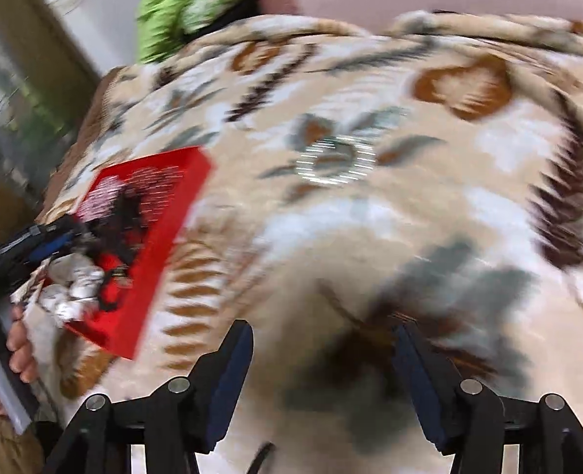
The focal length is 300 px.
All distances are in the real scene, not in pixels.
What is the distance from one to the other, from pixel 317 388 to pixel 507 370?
4.60 inches

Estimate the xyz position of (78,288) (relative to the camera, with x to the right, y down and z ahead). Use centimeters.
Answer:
(-24.3, 5.5, 27.4)

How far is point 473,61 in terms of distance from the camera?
28.0cm

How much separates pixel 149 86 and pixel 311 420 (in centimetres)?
69.3

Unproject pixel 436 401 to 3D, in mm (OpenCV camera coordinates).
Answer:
(38, 45, 66)

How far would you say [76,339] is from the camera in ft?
0.92

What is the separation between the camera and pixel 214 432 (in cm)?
6.7

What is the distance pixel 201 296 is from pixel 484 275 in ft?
0.71

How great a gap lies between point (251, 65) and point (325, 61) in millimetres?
167

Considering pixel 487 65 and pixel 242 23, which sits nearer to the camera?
pixel 487 65

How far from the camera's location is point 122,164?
1.266ft

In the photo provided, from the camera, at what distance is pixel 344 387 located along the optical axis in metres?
0.17

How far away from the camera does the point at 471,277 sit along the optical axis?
16.5cm

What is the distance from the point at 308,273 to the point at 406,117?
0.19 metres

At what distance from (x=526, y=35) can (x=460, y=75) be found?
171mm

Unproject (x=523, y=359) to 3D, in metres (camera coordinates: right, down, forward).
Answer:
(0.131, 0.070, 0.123)

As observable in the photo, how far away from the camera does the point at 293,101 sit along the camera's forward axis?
0.36m

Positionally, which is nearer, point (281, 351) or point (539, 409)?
point (539, 409)

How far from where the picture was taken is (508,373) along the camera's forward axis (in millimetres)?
126

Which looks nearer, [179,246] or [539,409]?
[539,409]

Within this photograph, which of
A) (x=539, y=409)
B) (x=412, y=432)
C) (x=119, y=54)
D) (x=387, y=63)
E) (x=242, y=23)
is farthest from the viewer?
(x=119, y=54)

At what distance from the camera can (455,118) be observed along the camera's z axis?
0.816ft

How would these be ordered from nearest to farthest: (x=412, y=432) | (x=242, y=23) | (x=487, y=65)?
(x=412, y=432)
(x=487, y=65)
(x=242, y=23)
